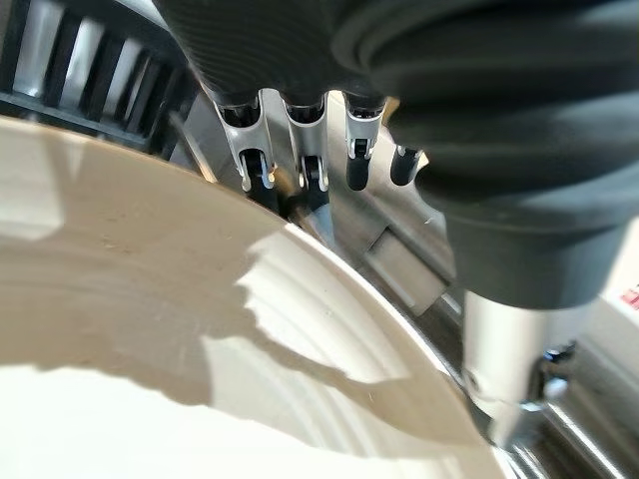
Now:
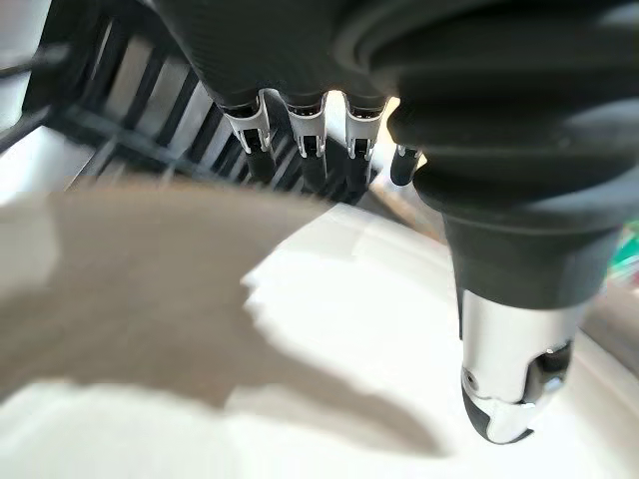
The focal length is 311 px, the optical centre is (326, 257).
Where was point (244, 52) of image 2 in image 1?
on the gripper
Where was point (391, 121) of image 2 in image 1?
on the gripper
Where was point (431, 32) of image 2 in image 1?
on the gripper
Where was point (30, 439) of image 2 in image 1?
out of view
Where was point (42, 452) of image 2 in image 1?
out of view
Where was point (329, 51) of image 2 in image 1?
on the gripper
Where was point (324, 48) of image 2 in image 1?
on the gripper
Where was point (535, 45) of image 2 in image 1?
on the gripper
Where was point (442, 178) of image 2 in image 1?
on the gripper
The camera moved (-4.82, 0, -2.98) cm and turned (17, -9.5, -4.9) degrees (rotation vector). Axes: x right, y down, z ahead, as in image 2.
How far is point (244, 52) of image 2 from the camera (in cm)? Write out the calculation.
Same point in image 1: it moves with the camera, so can't triangulate
Depth by eye ≈ 7.2 cm
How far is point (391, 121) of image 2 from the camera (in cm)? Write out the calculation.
Same point in image 1: it moves with the camera, so can't triangulate
Depth by eye ≈ 6.4 cm
